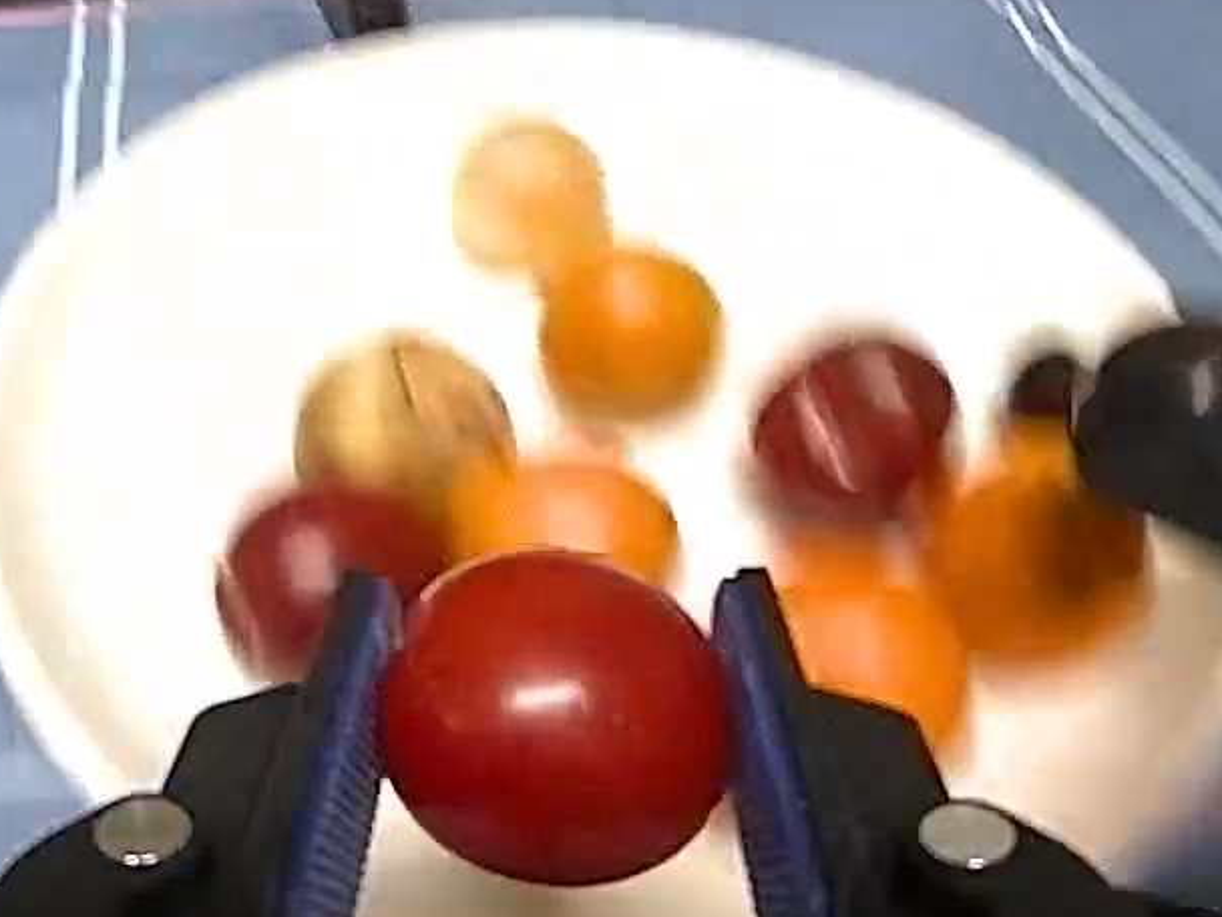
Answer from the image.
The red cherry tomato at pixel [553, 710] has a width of 3.0 cm.
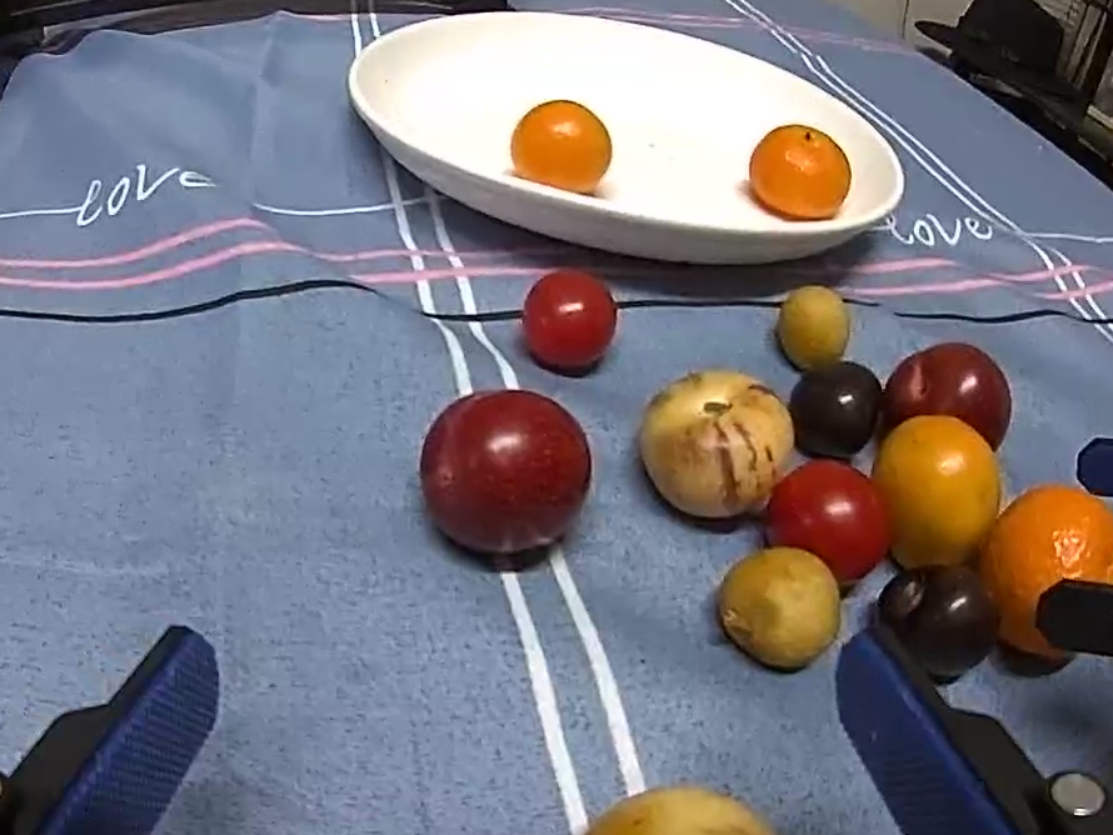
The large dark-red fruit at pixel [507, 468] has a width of 3.7 cm.
